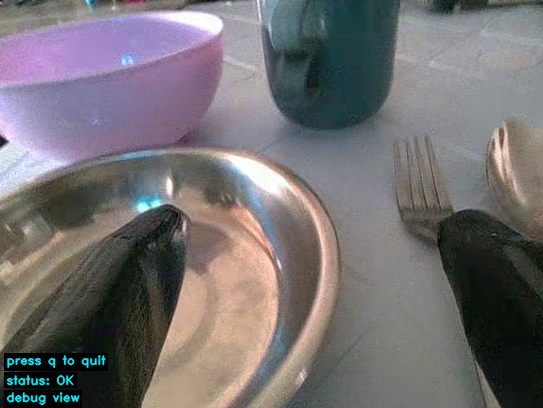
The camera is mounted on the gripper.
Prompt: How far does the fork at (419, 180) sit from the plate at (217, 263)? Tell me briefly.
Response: About 10.0 centimeters, straight-line.

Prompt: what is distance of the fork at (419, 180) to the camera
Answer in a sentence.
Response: Its depth is about 18.0 centimeters.

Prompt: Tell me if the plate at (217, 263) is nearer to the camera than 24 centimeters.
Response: Yes

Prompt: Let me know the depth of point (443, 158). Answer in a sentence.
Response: Point (443, 158) sits about 19.8 centimeters away.

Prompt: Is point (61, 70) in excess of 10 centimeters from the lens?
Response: Yes

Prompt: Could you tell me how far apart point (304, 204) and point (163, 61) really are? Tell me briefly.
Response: approx 9.6 centimeters

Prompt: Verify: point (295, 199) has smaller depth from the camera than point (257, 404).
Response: No

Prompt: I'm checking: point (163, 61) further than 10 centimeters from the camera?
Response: Yes

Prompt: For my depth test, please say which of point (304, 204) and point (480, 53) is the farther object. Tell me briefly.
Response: Point (480, 53).

